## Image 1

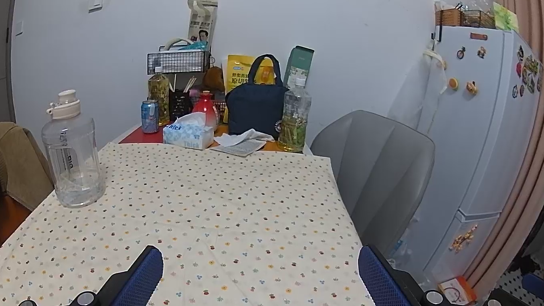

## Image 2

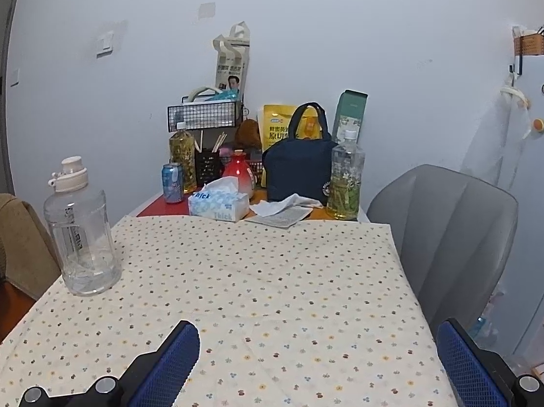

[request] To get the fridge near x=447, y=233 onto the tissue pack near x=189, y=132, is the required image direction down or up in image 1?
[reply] Up.
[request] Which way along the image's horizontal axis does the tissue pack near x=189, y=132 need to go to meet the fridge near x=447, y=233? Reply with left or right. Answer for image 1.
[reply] Right.
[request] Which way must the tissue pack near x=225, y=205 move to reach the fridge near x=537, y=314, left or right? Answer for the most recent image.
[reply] Right.
